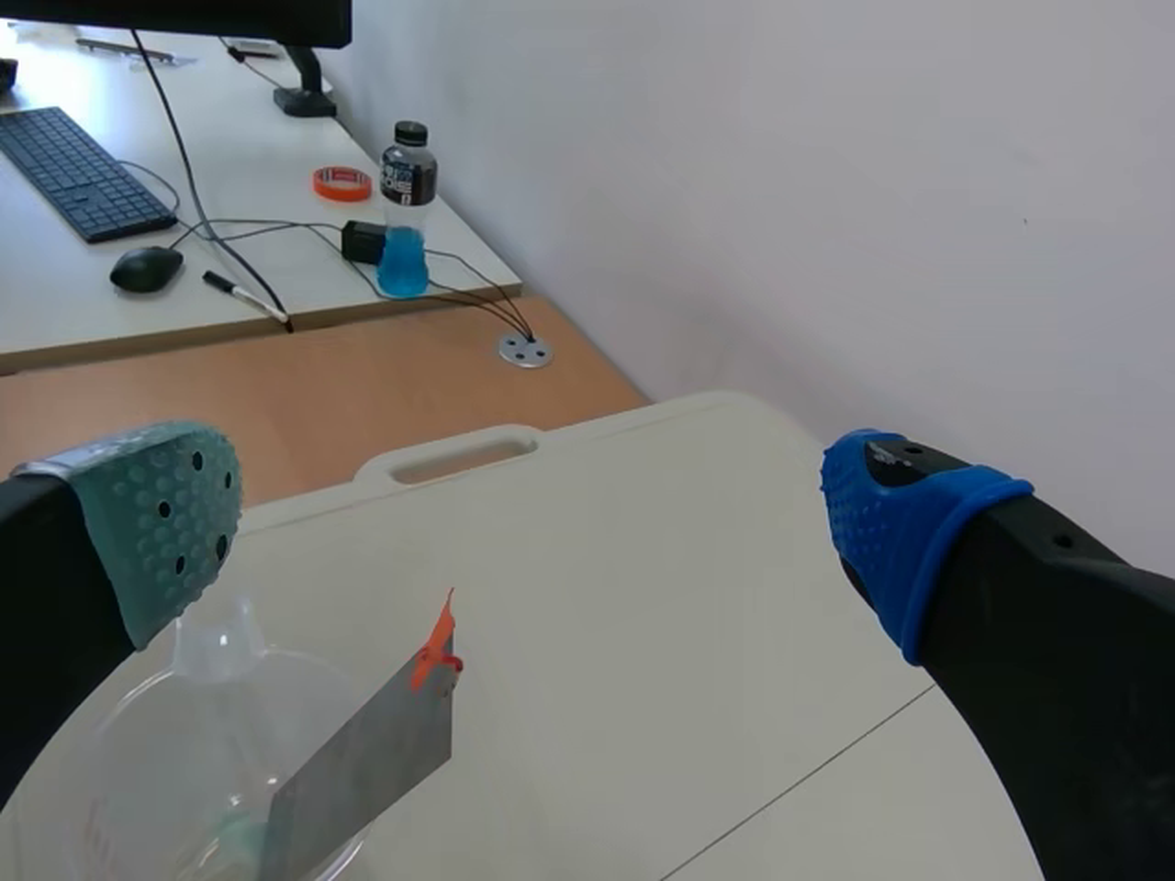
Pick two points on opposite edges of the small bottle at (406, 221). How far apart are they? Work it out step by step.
Actual size ≈ 22.3 cm
Opposite edges: (404, 296), (410, 122)
Apparent size = √((410 − 404)² + (296 − 122)²) = 174 px
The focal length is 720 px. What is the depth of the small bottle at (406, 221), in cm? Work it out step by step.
Depth = focal length × actual size ÷ apparent size = 720 × 22.3 ÷ 174 = 92.3 cm
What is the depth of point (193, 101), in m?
1.28
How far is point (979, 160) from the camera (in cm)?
54.4
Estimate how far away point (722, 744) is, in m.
0.36
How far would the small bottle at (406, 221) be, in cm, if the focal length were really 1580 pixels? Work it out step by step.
Depth = focal length × actual size ÷ apparent size = 1580 × 22.3 ÷ 174 = 202.5 cm
